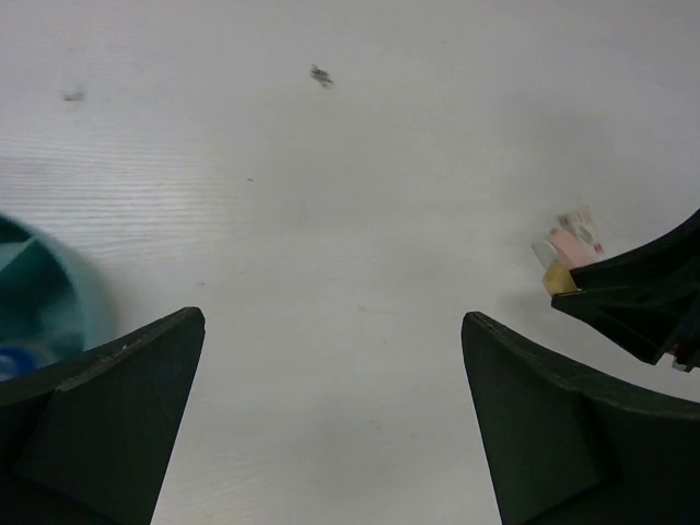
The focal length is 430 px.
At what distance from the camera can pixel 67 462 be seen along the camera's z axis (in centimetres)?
7.9

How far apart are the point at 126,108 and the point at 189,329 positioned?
26.8 centimetres

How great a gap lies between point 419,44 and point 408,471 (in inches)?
15.91

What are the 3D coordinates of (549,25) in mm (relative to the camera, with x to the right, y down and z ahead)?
(229, -273, 474)

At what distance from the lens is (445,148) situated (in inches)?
16.44

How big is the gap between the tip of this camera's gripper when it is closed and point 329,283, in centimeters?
22.0

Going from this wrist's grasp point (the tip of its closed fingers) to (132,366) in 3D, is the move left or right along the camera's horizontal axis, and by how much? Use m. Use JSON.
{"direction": "left", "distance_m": 0.045}

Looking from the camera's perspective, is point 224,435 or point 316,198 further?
point 316,198

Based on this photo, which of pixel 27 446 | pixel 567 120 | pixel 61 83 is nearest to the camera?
pixel 27 446

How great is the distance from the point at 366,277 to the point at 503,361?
273 mm

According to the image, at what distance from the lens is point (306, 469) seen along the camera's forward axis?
1.150 feet

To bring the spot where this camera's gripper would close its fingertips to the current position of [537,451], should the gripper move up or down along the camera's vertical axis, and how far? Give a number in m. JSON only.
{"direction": "down", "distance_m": 0.022}

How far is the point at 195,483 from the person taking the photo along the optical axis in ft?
1.06

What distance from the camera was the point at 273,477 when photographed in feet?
1.12

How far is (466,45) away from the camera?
0.44 m

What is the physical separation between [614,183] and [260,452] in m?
0.47

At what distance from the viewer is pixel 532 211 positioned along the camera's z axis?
44.4 centimetres

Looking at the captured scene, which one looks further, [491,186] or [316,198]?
[491,186]

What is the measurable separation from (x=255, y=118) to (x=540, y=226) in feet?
1.00

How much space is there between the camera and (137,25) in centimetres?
33.6

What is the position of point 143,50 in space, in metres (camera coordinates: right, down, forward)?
(-0.160, -0.174, 0.336)

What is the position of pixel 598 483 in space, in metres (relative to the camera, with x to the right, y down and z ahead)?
(0.041, 0.035, 0.068)

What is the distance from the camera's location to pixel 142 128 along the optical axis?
33.2 centimetres

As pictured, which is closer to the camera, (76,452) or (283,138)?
(76,452)

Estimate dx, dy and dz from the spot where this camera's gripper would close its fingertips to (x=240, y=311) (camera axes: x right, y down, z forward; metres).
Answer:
(-0.079, 0.017, 0.195)

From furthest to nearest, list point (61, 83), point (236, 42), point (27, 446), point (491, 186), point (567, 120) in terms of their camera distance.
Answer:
point (567, 120), point (491, 186), point (236, 42), point (61, 83), point (27, 446)

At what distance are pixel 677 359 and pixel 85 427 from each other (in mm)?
343
